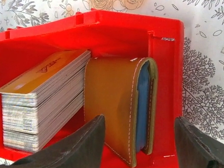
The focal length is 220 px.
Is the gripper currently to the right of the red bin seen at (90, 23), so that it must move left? yes
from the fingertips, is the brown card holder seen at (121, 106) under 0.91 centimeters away no
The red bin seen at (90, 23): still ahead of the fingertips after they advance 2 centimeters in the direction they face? yes
